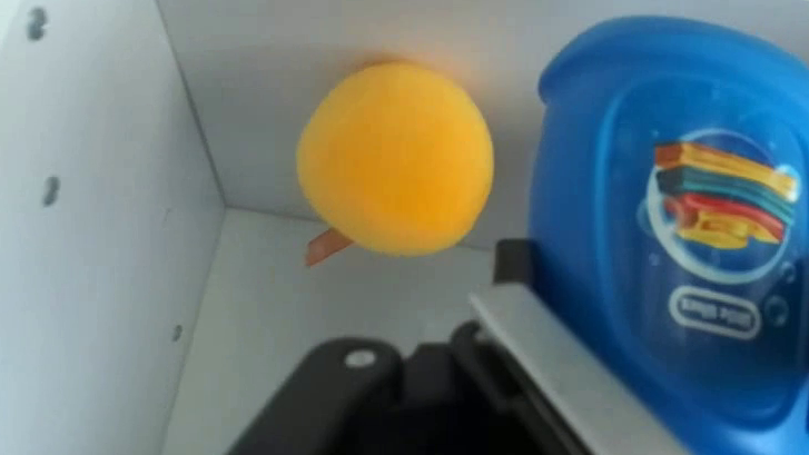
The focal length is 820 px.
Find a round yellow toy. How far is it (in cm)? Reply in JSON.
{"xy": [397, 156], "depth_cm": 25.5}
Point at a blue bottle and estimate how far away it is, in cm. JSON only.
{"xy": [701, 211], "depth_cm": 14.4}
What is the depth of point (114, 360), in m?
0.291
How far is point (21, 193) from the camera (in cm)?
19.2
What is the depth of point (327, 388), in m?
0.103
